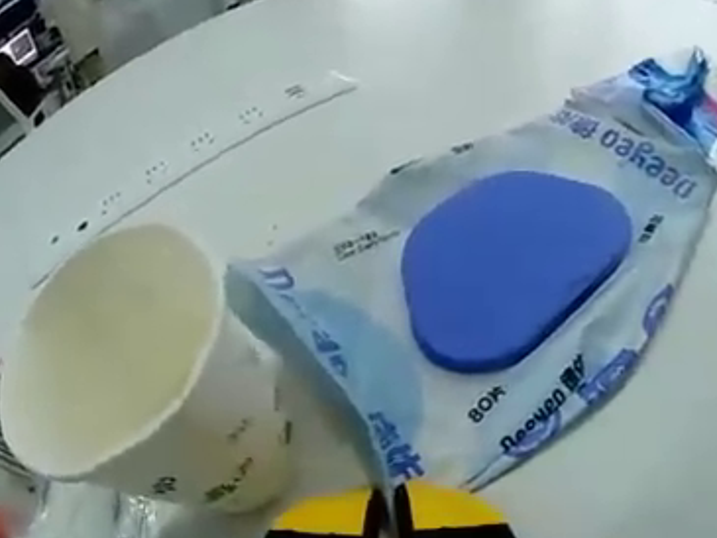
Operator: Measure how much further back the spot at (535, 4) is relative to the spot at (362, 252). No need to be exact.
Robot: 0.23 meters
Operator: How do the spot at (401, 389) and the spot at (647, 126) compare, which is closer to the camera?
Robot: the spot at (401, 389)
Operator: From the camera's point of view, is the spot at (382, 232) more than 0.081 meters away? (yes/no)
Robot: yes
